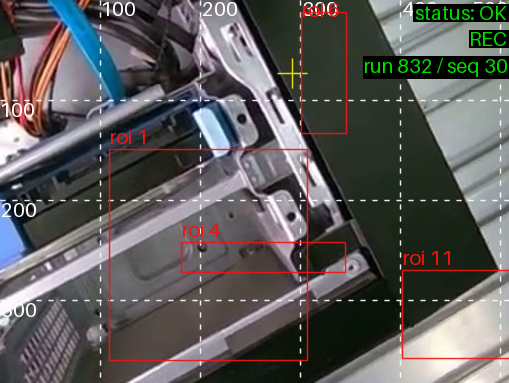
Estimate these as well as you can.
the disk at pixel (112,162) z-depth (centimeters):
19.9
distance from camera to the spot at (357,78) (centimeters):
18.8
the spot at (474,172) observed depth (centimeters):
38.7
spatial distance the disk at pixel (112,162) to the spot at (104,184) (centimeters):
0.8
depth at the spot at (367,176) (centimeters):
19.2
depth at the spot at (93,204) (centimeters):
20.0
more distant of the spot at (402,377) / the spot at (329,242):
spot at (402,377)
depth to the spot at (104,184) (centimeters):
20.0
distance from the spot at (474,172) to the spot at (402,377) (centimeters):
13.7
